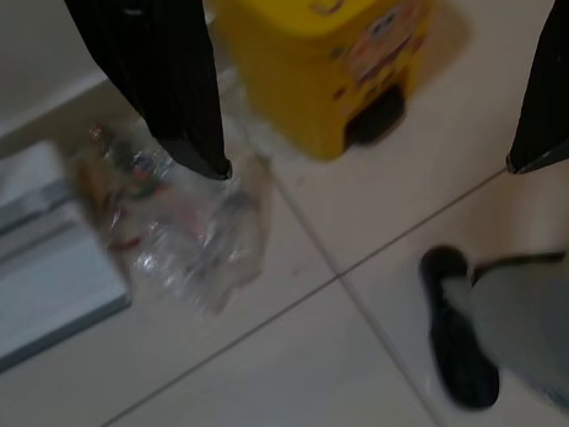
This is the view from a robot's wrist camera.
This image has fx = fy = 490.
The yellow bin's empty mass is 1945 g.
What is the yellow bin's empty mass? 1945 g
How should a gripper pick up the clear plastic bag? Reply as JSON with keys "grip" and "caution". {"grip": "pinch a gathered fold of the plastic and lift slowly", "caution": "avoid tearing it or spilling anything inside"}
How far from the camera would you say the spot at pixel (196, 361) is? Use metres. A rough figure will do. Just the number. 0.56
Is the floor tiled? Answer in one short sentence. Yes, the floor is tiled.
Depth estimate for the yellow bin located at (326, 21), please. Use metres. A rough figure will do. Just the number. 0.35
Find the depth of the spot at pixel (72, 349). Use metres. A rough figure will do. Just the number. 0.57
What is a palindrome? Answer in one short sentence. A palindrome is a word or phrase that reads the same forwards and backwards.
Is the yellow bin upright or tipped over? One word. Upright
